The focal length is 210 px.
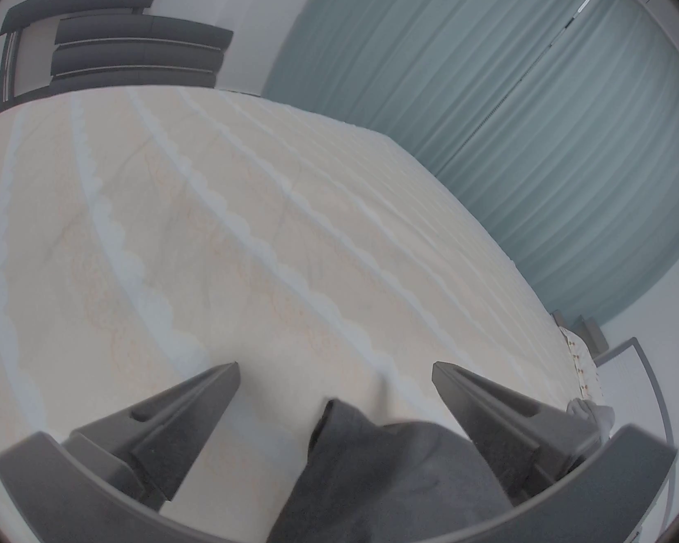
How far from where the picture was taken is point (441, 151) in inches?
43.20

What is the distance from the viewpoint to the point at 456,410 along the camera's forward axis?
0.068m

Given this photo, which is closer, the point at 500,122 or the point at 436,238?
the point at 436,238

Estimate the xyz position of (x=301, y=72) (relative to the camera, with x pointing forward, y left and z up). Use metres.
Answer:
(1.253, 0.291, 1.548)

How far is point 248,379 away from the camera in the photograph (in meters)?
0.088

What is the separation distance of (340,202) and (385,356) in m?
0.167

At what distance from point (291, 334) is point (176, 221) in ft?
0.329

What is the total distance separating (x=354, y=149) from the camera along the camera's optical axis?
431 millimetres

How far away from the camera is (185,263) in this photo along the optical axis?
0.101 metres

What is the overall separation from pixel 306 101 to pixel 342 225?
5.687ft

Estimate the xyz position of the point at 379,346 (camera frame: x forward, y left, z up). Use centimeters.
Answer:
(14.1, -2.7, -5.1)

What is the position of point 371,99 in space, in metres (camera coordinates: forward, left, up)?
(1.140, -0.216, 1.119)

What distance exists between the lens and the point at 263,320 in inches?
4.29

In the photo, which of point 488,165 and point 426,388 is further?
point 488,165

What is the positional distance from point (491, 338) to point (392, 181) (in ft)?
1.108

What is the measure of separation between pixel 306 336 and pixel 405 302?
0.104 meters

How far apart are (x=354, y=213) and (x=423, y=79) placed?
1.369 m

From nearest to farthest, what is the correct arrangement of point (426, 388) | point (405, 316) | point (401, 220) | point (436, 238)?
point (426, 388) → point (405, 316) → point (401, 220) → point (436, 238)

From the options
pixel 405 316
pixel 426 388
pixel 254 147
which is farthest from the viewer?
pixel 254 147

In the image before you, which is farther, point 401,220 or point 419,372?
point 401,220

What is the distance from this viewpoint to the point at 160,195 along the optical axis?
113mm

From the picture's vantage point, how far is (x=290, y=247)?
151 mm

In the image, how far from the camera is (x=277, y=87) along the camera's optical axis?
1.410m
